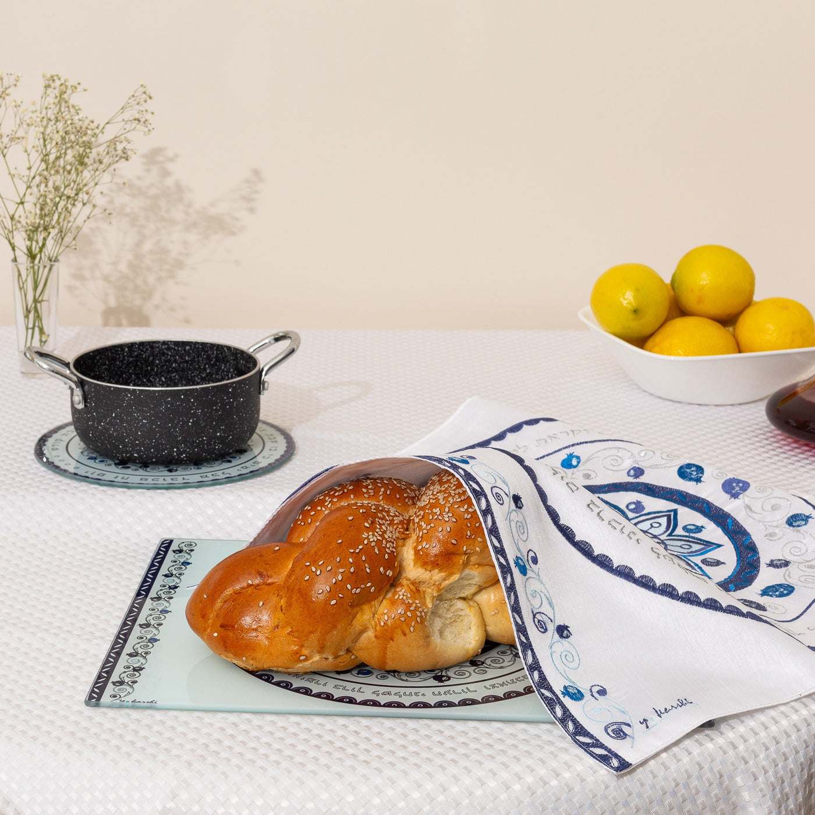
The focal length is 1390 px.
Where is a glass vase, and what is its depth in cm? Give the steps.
Location: (35, 308)
Endpoints: (34, 375), (36, 263)
Size in the image = sqrt((36 - 34)^2 + (375 - 263)^2) = 112 px
Real size: about 10.5 cm
Depth = focal length * real size / size in the image = 1390 * 10.5 / 112 = 130.3 cm
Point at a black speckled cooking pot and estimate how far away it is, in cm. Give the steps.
Location: (165, 397)
Endpoints: (71, 399), (267, 387)
Size in the image = sqrt((267 - 71)^2 + (399 - 387)^2) = 196 px
Real size: about 14.5 cm
Depth = focal length * real size / size in the image = 1390 * 14.5 / 196 = 102.8 cm
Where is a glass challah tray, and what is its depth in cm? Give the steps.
Location: (222, 684)
Endpoints: (117, 635), (548, 714)
Size in the image = sqrt((548 - 117)^2 + (714 - 635)^2) = 438 px
Real size: about 24.6 cm
Depth = focal length * real size / size in the image = 1390 * 24.6 / 438 = 78.1 cm
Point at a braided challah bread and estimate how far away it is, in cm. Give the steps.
Location: (360, 584)
Endpoints: (187, 617), (490, 559)
Size in the image = sqrt((490 - 187)^2 + (617 - 559)^2) = 309 px
Real size: about 17.7 cm
Depth = focal length * real size / size in the image = 1390 * 17.7 / 309 = 79.6 cm
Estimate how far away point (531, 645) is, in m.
0.770
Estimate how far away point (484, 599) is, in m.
0.808
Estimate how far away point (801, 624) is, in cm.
81.9
